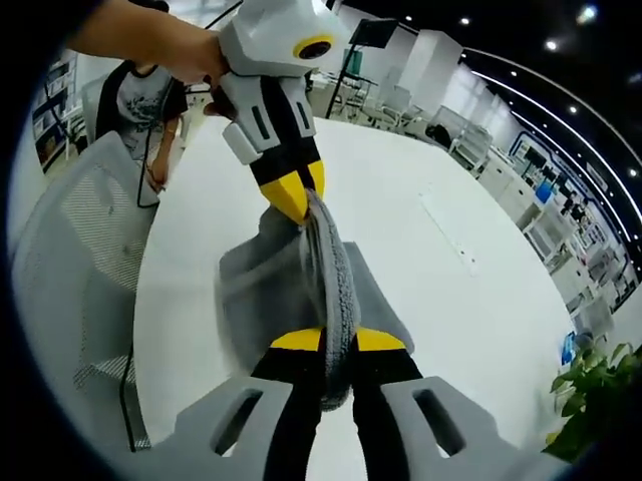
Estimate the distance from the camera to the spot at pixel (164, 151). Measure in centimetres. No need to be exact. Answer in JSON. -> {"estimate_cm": 63}
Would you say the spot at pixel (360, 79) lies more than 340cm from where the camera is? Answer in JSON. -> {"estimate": false}
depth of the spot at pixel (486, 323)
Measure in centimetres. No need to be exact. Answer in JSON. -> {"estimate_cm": 29}
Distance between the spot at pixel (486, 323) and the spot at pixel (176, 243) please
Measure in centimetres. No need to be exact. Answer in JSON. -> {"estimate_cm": 53}
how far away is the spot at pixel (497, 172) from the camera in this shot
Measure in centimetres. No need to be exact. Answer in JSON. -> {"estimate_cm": 194}
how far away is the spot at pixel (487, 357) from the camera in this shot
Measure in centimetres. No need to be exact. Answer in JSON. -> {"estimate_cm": 24}
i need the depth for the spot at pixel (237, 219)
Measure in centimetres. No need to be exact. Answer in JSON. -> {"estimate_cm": 30}
